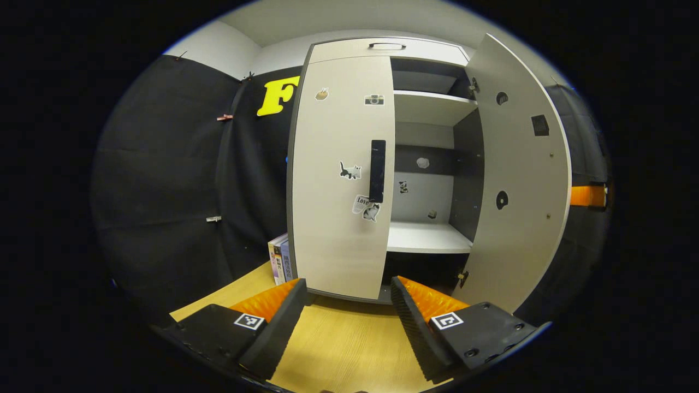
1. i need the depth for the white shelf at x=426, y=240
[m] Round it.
Depth: 0.45 m.
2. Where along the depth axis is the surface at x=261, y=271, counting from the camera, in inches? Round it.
That's 28 in.
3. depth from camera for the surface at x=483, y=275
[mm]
285 mm, roughly.
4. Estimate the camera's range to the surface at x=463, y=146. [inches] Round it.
Around 19 in.
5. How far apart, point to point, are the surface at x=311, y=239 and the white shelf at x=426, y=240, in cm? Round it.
My estimate is 32 cm.
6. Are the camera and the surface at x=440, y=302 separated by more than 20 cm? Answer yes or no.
no
